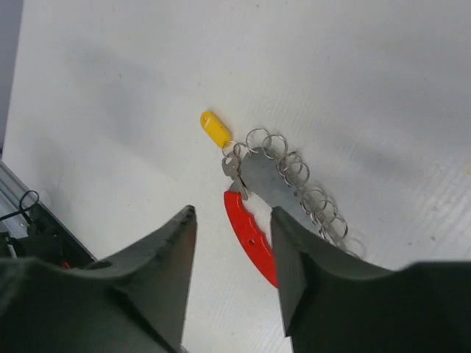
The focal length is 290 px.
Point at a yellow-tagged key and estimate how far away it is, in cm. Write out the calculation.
Pixel: (211, 124)
Opposite edges: (201, 113), (228, 144)
Apparent size = √((228 − 201)² + (144 − 113)²) = 41 px
True size ≈ 4.6 cm
Depth = focal length × true size ÷ apparent size = 290 × 4.6 ÷ 41 = 32.5 cm
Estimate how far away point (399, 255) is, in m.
0.23
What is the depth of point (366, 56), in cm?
23.0
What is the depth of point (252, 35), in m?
0.28
